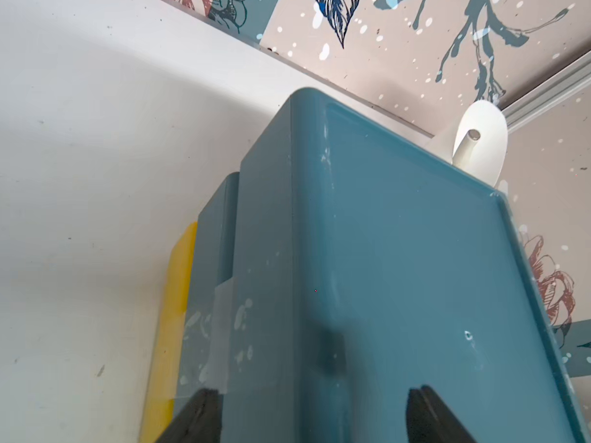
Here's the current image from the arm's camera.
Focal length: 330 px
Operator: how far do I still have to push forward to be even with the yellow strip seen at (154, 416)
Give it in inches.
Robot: 3.1
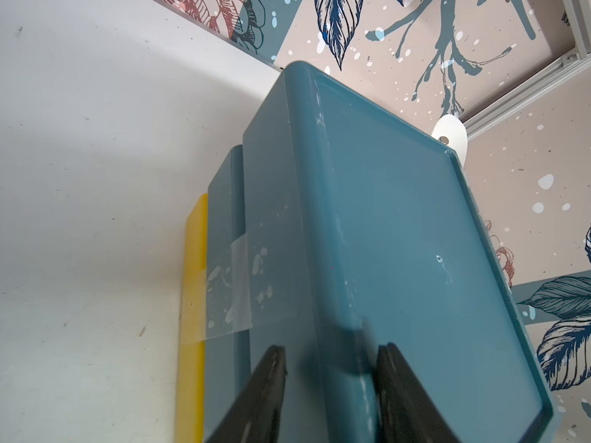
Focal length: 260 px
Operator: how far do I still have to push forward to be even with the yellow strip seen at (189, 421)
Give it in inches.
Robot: 1.6
